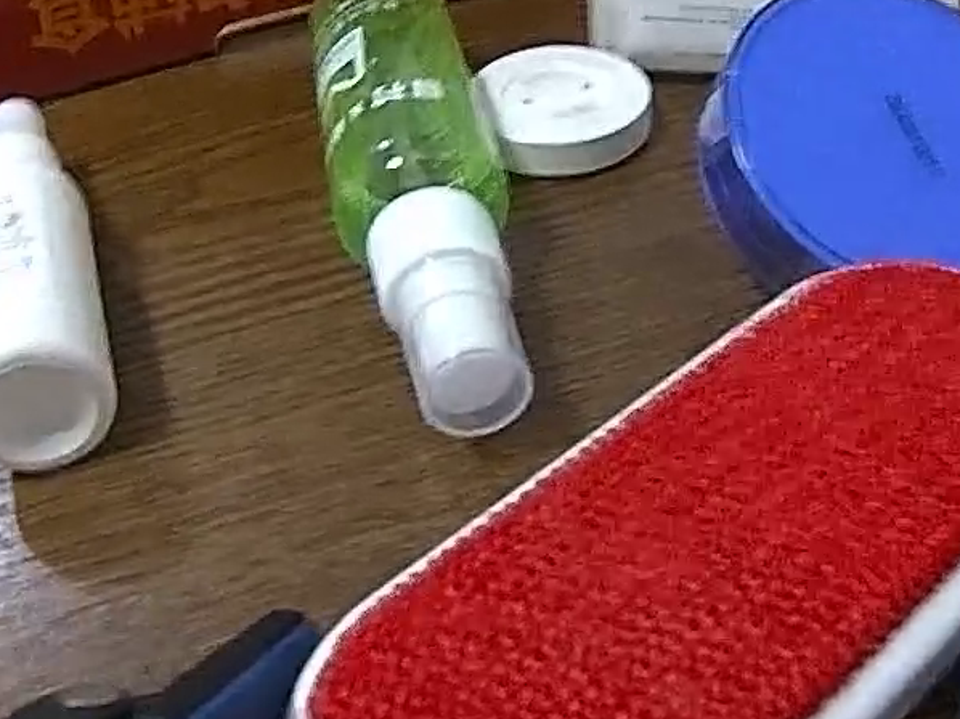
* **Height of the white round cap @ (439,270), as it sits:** 26 mm
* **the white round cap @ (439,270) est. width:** 19 mm
